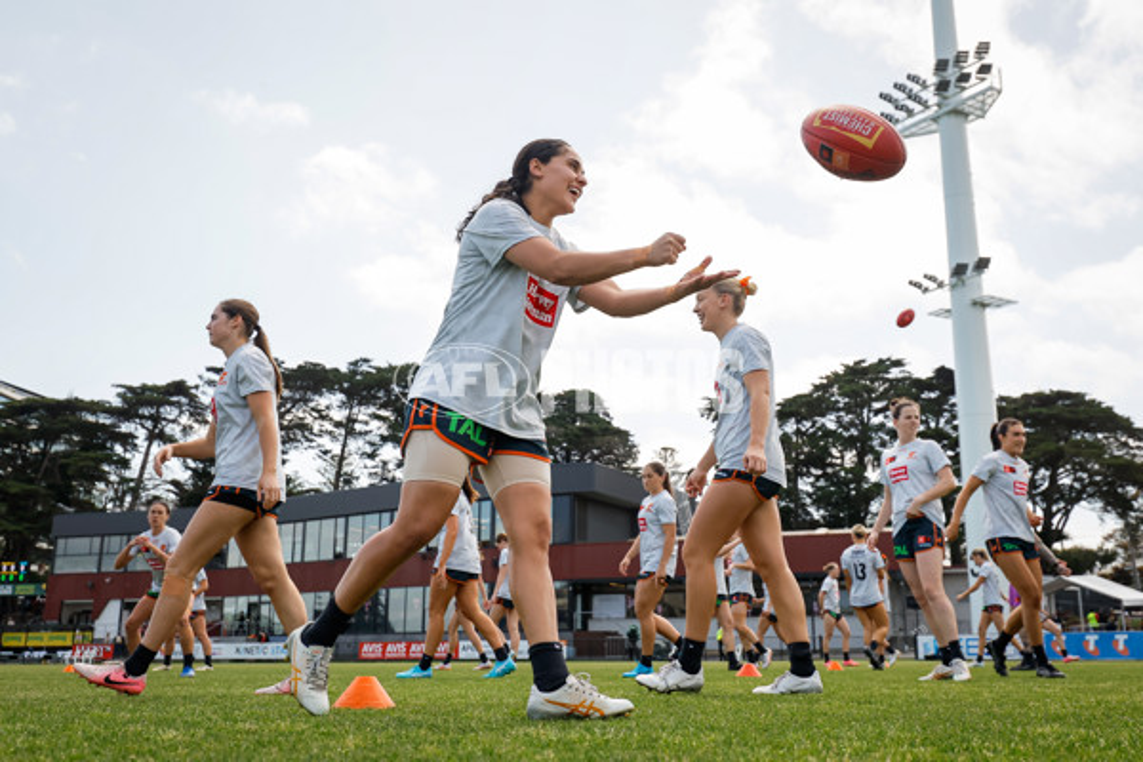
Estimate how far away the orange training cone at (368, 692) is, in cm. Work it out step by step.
Opposite edges: (333, 703), (395, 703)
Physical size ≈ 31.8 cm
Size in the image = 395 - 333 = 62 px
Focal length ≈ 900 px
Depth = focal length · physical size / size in the image = 900 · 31.8 / 62 = 461.6 cm
